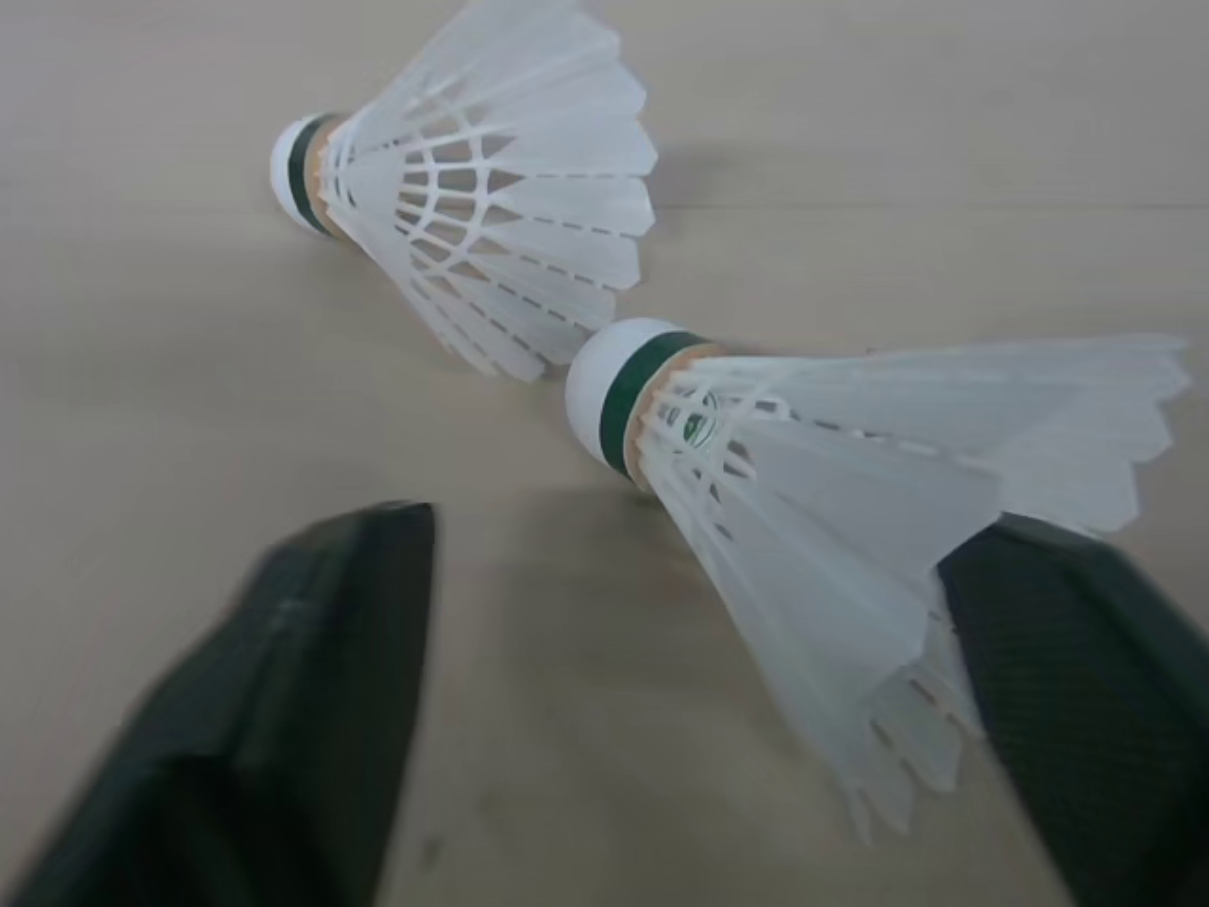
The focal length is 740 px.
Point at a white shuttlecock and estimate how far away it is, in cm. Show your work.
Position in the image: (488, 174)
Endpoints: (397, 282), (615, 37)
Apparent span = √((615 - 397)² + (282 - 37)²) = 328 px
Physical span ≈ 6.5 cm
Depth = focal length · physical span / apparent span = 740 · 6.5 / 328 = 14.7 cm
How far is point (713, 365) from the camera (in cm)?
11.1
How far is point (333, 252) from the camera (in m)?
0.17
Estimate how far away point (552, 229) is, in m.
0.15
